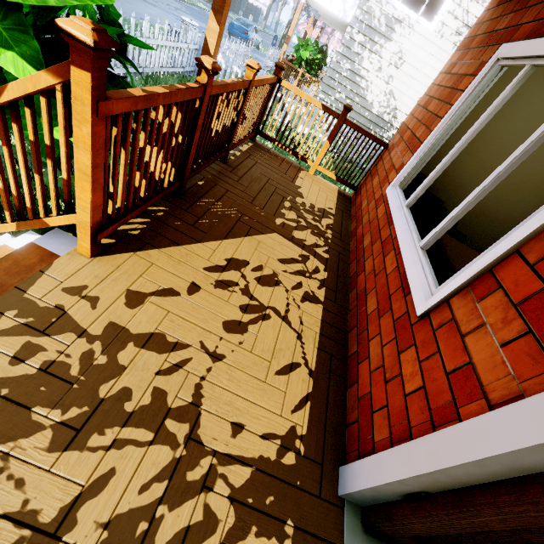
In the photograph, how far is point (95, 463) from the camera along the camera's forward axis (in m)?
1.09

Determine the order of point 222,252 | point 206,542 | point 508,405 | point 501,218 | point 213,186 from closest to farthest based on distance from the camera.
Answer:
point 508,405 < point 206,542 < point 222,252 < point 213,186 < point 501,218

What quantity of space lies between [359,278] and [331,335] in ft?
2.37

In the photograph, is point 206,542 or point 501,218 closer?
point 206,542

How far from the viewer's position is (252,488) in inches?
49.4

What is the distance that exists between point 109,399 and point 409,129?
13.5 feet

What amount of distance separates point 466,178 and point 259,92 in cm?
323

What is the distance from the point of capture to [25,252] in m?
1.59

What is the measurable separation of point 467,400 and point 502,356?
8.4 inches

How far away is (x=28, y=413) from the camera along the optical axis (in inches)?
43.4

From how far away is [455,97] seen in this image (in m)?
2.63

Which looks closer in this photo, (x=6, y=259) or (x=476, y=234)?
(x=6, y=259)

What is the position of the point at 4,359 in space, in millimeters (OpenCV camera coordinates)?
(-1164, 383, 1185)

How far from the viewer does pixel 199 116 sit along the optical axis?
2.08 metres

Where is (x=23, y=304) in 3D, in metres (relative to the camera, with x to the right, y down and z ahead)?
(-1.25, 0.16, 1.36)

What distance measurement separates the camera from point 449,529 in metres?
1.08

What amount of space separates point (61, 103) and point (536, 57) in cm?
275

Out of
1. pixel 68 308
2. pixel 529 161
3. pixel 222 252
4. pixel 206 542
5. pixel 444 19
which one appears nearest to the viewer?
pixel 206 542

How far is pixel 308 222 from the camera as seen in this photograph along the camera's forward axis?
130 inches

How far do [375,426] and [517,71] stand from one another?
4409 millimetres

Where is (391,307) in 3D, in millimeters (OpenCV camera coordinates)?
(817, 241, 1861)

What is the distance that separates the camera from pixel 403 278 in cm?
190

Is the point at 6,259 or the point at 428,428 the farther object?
the point at 6,259
